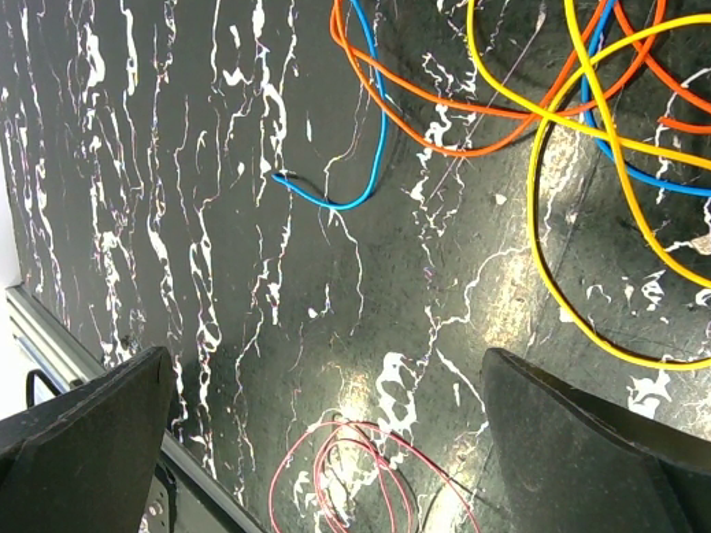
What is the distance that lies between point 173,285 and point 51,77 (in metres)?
0.21

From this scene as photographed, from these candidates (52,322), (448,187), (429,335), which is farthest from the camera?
(52,322)

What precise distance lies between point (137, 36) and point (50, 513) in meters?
0.33

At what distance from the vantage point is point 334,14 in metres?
0.22

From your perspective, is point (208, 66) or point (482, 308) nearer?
point (482, 308)

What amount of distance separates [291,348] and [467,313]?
0.12 m

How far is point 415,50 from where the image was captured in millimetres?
212

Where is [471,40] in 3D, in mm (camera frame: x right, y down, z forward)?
(40, -78, 190)

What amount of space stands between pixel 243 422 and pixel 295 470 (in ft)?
0.18

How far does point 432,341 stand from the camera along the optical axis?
0.791 feet

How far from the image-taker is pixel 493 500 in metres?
0.24

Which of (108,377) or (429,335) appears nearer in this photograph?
(108,377)

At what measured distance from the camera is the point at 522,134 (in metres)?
0.19

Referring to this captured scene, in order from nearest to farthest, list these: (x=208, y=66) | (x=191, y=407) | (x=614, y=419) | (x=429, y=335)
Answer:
(x=614, y=419), (x=429, y=335), (x=208, y=66), (x=191, y=407)

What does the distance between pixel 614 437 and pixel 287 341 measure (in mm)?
242

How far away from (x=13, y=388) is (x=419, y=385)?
28.87 inches

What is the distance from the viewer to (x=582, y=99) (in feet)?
0.57

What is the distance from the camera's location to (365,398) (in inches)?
10.98

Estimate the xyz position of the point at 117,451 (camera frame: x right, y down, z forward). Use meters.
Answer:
(-0.049, 0.038, 0.105)

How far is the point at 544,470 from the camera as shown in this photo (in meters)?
0.11

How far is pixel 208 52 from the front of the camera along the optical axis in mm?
294

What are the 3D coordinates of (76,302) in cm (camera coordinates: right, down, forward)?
(-28.2, 3.6, 52.6)

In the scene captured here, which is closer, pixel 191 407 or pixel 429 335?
pixel 429 335
